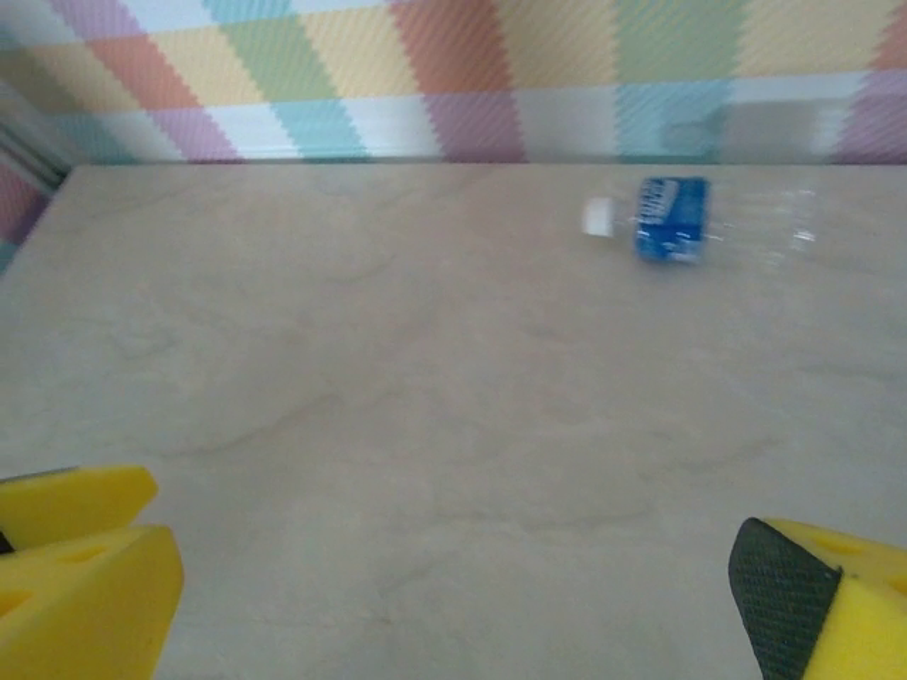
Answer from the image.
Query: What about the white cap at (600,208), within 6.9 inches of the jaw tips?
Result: no
